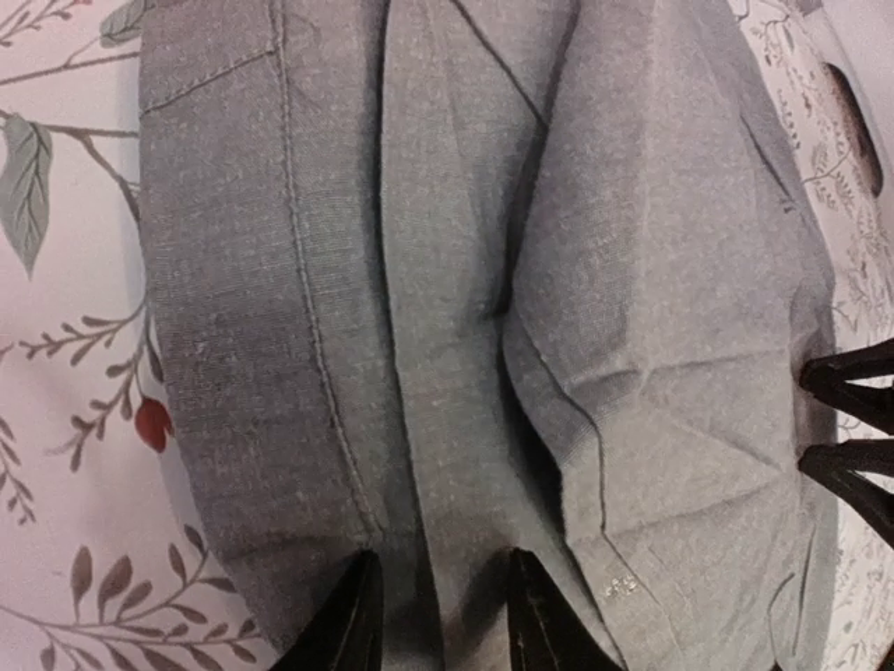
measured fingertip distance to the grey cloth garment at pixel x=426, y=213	7.7 centimetres
